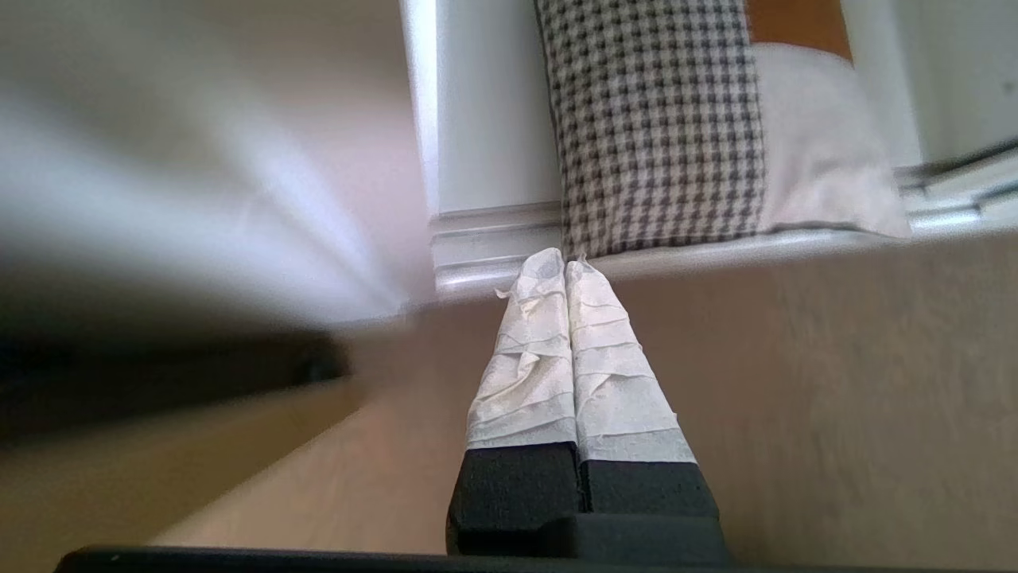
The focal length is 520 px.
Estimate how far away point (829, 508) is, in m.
0.805
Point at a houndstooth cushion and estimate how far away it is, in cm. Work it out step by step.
Pixel: (648, 58)
Endpoints: (554, 129), (757, 106)
Span in the image = √((757 − 554)² + (129 − 106)²) = 204 px
Physical span ≈ 24.5 cm
Distance = focal length × physical span / span in the image = 520 × 24.5 / 204 = 62.5 cm
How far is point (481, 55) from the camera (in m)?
0.730
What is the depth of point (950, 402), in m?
0.860
